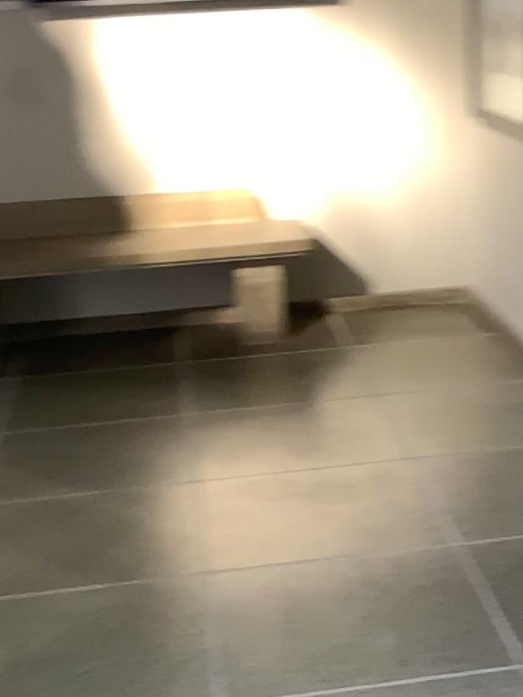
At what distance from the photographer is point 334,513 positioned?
3769mm

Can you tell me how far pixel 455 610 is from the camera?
313cm

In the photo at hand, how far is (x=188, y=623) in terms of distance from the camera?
321 cm

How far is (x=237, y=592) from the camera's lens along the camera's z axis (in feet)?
11.0

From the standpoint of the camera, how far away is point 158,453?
4.38 m

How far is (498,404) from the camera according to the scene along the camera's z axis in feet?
15.0
